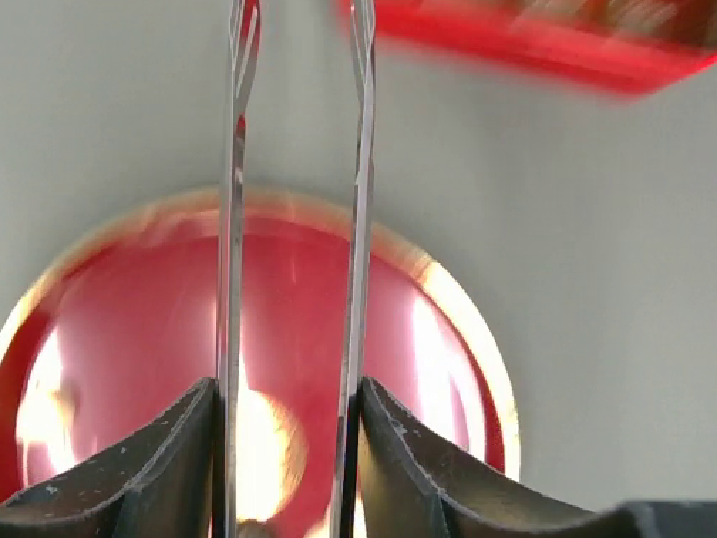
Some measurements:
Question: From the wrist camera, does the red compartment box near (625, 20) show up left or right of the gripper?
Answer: Should be right.

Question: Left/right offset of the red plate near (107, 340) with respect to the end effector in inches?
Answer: Roughly 4.3 inches to the left for the red plate.

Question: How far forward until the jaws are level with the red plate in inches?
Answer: Looks like 4.7 inches.

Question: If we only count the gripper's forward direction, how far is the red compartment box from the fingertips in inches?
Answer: Still 8.8 inches.

